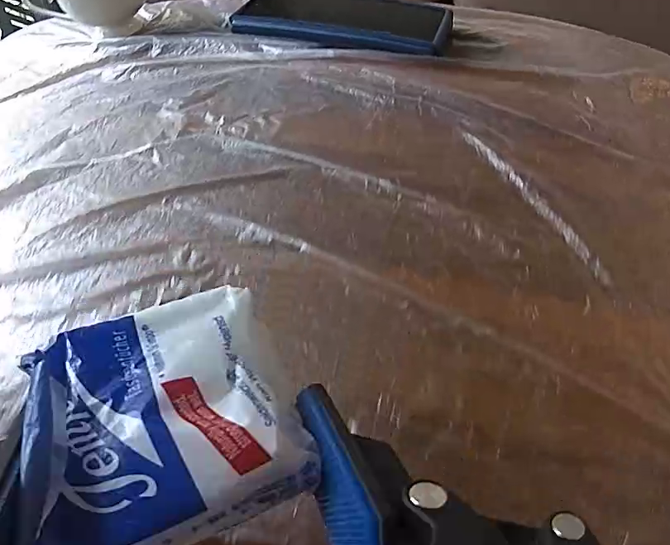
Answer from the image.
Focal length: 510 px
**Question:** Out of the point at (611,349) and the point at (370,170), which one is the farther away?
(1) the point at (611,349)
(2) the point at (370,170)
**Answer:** 2

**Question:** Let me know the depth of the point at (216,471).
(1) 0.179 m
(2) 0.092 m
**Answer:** 2

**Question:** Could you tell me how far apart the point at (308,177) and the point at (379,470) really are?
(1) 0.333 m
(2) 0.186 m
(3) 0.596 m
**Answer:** 2

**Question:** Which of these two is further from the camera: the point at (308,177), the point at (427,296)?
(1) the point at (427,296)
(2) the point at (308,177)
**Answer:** 2

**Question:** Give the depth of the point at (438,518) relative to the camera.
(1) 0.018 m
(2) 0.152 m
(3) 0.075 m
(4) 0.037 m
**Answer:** 3

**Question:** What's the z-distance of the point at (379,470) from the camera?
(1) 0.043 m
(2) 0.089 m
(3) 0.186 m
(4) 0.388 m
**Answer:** 2

